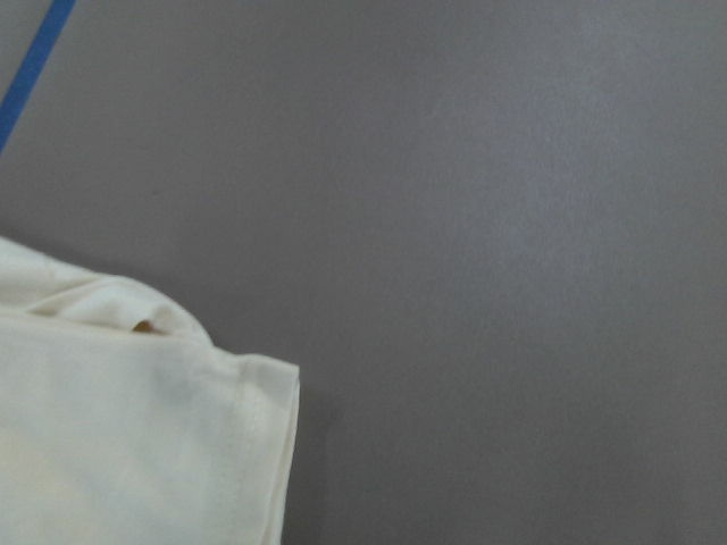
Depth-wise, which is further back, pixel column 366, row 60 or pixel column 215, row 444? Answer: pixel column 366, row 60
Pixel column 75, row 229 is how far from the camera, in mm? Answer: 224 mm
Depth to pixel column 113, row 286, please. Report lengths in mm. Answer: 212 mm
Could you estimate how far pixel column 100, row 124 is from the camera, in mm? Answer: 233 mm
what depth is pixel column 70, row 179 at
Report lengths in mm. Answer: 229 mm
